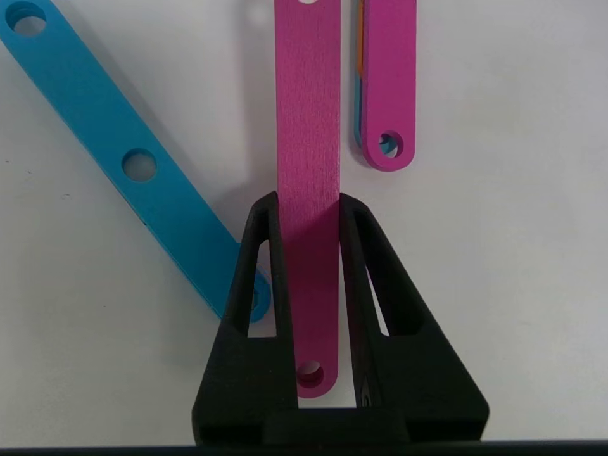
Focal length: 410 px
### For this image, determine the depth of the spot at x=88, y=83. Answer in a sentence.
Its depth is about 11.5 centimeters.

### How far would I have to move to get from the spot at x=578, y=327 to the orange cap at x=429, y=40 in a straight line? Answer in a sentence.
I don't see any orange cap in this image.

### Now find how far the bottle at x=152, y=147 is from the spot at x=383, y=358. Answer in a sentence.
This image doesn't seem to have a bottle in it.

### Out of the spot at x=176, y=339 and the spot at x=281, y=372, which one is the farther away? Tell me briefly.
The spot at x=176, y=339, I'd say.

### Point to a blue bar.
x=120, y=159

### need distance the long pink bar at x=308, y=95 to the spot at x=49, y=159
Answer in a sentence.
The distance is about 7.8 centimeters.

